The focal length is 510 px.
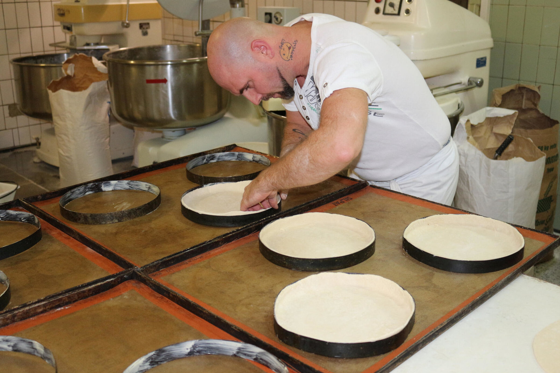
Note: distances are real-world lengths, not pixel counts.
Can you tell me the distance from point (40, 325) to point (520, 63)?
2764 millimetres

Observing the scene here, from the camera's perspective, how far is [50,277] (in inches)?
45.0

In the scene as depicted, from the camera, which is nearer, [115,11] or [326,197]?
[326,197]

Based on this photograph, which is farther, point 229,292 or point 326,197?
point 326,197

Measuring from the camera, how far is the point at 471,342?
3.02ft

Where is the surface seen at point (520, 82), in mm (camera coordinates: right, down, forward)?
(1352, -585, 2859)

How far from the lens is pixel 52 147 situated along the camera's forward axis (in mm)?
3964

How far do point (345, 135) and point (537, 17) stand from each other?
212 centimetres

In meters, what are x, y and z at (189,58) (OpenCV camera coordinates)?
(-0.50, -0.70, 2.79)

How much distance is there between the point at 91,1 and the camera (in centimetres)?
331

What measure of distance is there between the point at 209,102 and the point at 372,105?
1.28m

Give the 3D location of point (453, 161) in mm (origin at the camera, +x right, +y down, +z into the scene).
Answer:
(637, -90, 1867)

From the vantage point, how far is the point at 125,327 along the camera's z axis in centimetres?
97

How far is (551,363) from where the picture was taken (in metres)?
0.87

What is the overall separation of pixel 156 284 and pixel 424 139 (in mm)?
1030

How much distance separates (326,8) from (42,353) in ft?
9.50

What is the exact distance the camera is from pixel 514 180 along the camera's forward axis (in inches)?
90.0

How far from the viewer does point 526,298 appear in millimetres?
1054

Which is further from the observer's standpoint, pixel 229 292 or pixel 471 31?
pixel 471 31

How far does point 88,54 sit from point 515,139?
108 inches

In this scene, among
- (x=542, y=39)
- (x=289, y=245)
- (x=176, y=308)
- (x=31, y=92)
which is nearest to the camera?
(x=176, y=308)

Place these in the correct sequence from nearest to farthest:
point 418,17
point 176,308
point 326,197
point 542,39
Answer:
point 176,308 < point 326,197 < point 418,17 < point 542,39

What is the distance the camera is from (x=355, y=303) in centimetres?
102
